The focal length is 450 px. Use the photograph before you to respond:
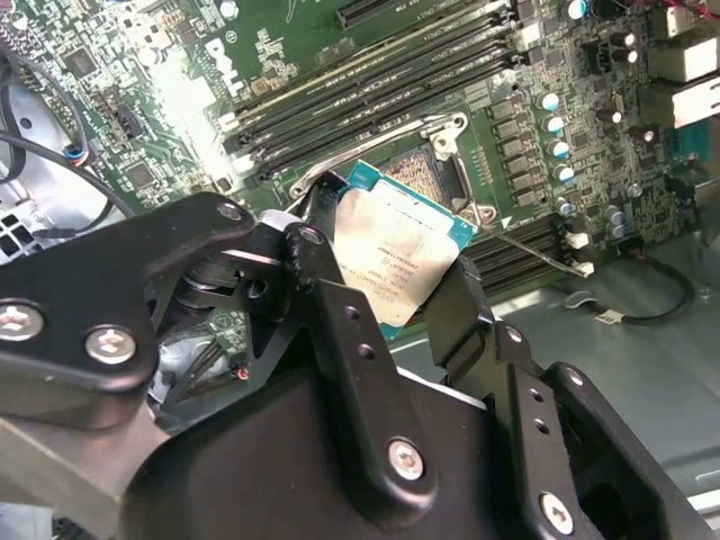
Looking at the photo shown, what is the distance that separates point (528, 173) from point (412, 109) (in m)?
0.073

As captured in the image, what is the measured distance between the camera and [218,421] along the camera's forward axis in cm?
6.5

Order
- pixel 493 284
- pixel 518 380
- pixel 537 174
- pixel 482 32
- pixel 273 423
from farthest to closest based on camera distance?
pixel 493 284, pixel 537 174, pixel 482 32, pixel 518 380, pixel 273 423

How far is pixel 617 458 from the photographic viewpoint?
0.096 m

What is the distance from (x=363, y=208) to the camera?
14.0 centimetres

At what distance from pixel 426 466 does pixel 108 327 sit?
0.051 metres

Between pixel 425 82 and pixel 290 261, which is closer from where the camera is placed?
pixel 290 261

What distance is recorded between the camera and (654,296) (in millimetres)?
241

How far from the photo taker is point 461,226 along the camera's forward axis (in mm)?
146

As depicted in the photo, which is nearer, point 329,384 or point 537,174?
point 329,384

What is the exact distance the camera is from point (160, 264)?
8.2 cm

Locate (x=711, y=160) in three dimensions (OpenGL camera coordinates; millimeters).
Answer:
(185, 56, -231)

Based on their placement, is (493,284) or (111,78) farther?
(493,284)

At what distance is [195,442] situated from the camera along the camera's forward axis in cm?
6.0

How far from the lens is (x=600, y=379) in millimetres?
217

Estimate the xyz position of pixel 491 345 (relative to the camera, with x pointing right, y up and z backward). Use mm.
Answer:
(35, -21, -119)

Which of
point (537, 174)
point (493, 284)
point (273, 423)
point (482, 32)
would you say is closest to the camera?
point (273, 423)

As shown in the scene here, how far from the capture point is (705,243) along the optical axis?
0.228m

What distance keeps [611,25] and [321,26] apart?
14.1 centimetres

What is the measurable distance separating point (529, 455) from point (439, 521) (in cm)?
2.3

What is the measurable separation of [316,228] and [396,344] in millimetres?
191

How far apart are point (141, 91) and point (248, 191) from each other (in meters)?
0.072

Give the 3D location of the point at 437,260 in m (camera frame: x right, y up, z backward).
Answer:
(0.026, 0.002, -0.149)
